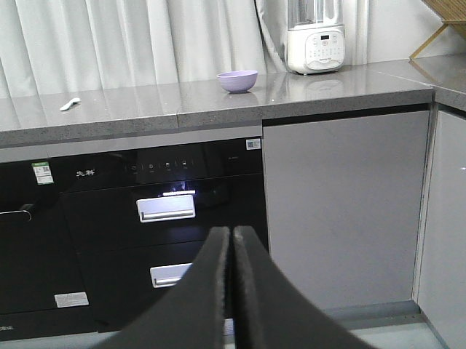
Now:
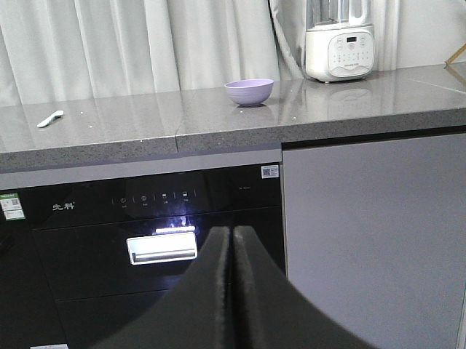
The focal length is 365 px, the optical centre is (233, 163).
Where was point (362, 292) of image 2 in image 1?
[331, 246]
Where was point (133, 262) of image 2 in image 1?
[142, 220]
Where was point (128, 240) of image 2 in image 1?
[138, 201]
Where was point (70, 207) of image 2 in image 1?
[91, 173]
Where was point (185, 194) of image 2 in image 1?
[184, 163]
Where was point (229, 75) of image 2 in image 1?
[221, 68]
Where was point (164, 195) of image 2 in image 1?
[167, 164]
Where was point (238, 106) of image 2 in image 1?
[228, 93]
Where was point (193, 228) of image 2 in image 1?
[191, 192]
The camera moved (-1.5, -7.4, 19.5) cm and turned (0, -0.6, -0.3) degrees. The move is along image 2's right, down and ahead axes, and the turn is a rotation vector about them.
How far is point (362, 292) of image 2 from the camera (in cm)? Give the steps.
Match in image 1: (331, 246)
Lens distortion: small
Without the rotation = (331, 246) rotated by (0, 0.6, 0.3) degrees = (335, 247)
Shift in y = 247 - 292 = -45 px
Pixels from centre = 247 - 163 = 84 px
Depth = (focal length * move down - pixels from centre * move ahead) / shift = (365 * (-7.4) - 84 * 19.5) / (-45) = (-2701 - 1638) / (-45) = -4339 / (-45) = 96.4 cm
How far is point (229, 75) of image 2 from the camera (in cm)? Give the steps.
Match in image 1: (221, 68)
Lens distortion: small
Without the rotation = (221, 68) rotated by (0, 0.6, 0.3) degrees = (225, 68)
Shift in y = 68 - 75 = -7 px, too small to triangulate
Depth by eye: about 138.7 cm
